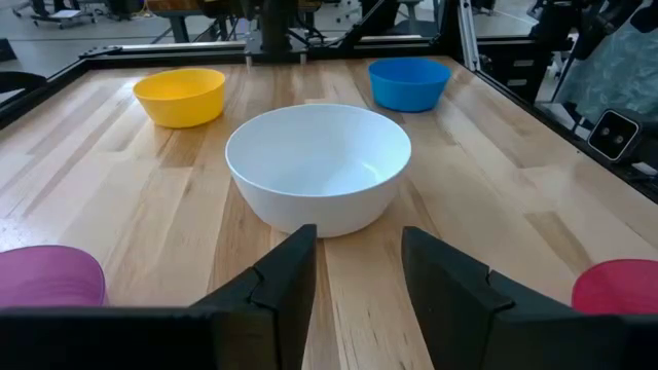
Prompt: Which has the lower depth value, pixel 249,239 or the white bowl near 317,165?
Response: Pixel 249,239

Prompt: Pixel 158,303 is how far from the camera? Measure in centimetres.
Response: About 23.4 cm

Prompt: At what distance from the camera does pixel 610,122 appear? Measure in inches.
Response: About 13.8 in

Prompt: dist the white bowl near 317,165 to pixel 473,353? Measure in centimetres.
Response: About 30.5 cm

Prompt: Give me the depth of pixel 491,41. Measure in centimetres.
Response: About 71.6 cm

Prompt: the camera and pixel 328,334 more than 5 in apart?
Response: Yes

